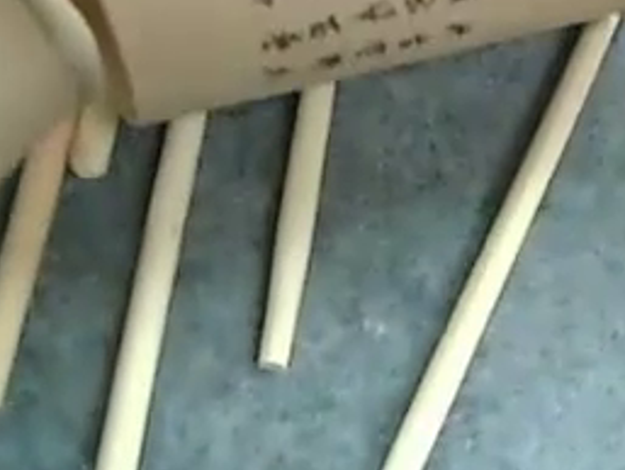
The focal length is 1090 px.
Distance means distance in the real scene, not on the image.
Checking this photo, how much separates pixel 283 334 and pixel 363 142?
37 millimetres

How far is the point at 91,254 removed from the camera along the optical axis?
0.182 metres

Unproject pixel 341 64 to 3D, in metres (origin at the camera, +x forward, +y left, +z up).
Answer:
(0.157, -0.004, 0.023)

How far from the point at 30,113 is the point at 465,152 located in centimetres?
8.1

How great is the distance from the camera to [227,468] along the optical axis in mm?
164

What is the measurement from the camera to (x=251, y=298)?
17.8 centimetres

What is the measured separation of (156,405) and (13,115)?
0.186 feet

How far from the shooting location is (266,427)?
0.546ft

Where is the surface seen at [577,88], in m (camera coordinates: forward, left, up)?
(0.190, -0.046, 0.026)

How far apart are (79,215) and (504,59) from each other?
0.252 ft

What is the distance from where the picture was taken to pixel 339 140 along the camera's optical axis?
0.190 m

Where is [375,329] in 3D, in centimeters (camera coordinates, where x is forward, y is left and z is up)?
(17.3, -1.0, -1.5)

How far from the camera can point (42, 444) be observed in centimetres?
16.5

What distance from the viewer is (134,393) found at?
16.9 centimetres

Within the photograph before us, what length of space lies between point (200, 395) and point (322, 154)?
46 millimetres

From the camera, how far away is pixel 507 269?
0.581ft

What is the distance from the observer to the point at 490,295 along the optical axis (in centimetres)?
17.5

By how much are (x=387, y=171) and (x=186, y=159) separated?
0.106 ft
